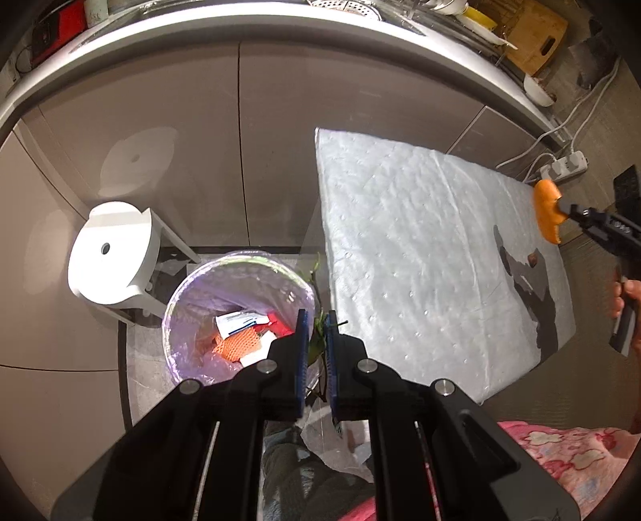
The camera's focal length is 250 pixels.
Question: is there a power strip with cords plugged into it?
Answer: yes, there's a white one with cords on the right side.

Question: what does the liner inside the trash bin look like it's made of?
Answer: thin, see-through plastic

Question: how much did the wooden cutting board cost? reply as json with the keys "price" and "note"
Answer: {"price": null, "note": "can't tell the price from the photo"}

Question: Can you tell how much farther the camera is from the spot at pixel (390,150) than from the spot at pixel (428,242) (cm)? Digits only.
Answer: 5.0

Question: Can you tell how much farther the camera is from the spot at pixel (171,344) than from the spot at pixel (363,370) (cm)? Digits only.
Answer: 24.9

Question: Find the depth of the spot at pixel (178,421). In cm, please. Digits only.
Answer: 5.0

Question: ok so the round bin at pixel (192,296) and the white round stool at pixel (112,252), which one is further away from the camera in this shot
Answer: white round stool

